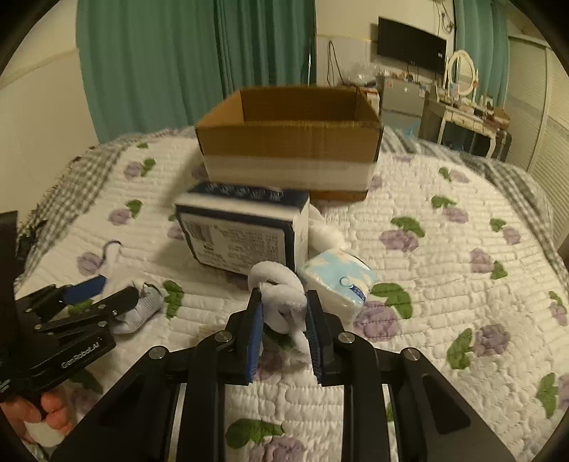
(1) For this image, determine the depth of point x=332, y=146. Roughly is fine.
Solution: approx. 21cm
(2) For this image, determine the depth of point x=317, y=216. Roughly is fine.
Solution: approx. 22cm
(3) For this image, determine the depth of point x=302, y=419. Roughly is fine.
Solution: approx. 12cm
